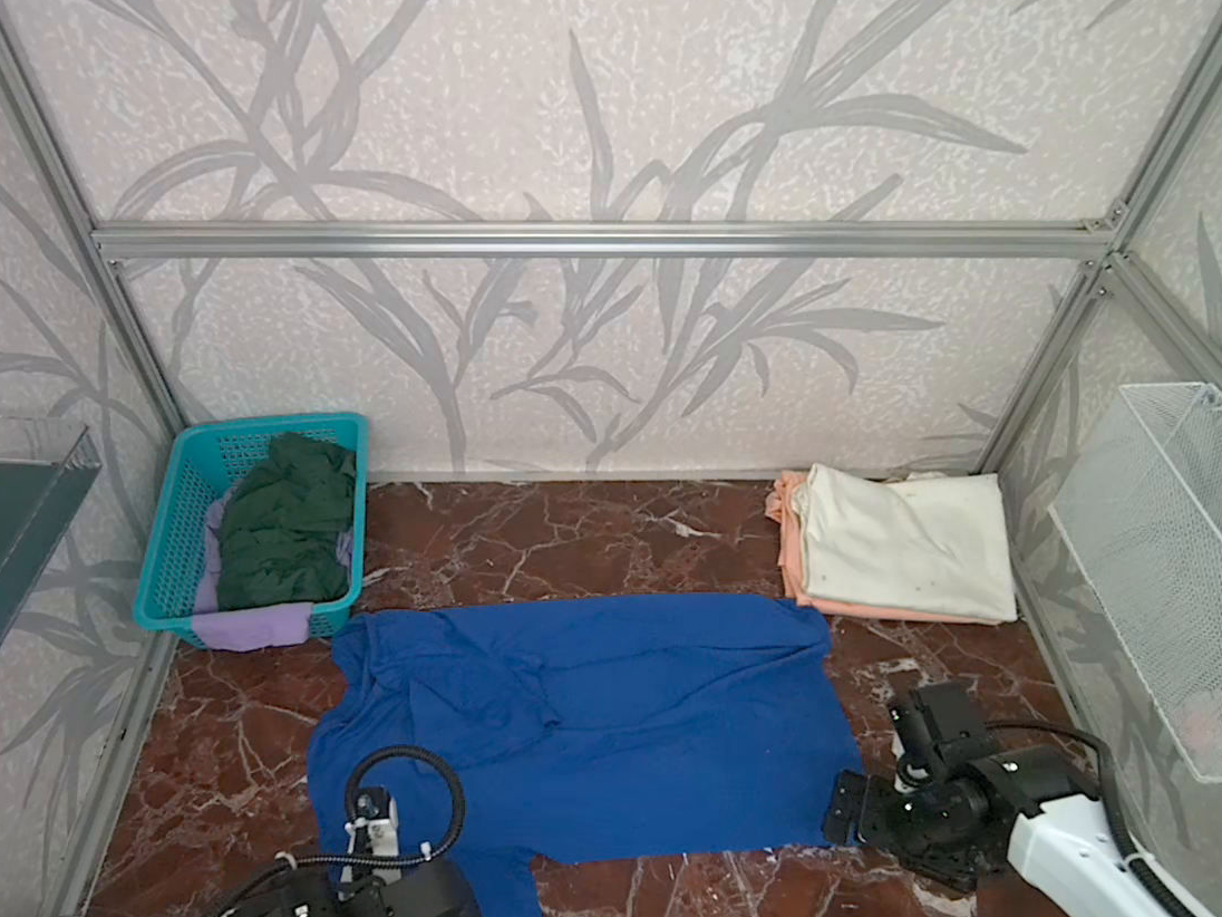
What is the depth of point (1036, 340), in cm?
111.0
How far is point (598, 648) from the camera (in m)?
1.041
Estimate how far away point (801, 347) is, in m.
1.120
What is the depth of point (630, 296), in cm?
106.3
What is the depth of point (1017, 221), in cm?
97.8
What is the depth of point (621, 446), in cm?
125.2
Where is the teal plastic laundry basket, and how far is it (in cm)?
(202, 459), 117.7 cm
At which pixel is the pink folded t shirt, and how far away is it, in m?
(788, 493), 1.167 m
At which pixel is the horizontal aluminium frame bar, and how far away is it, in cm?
(1027, 240), 96.6 cm
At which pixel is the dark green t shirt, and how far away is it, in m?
(284, 524), 1.087 m
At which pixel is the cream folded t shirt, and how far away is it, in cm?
(928, 547), 109.8 cm
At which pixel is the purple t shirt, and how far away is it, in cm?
(242, 629), 94.5 cm
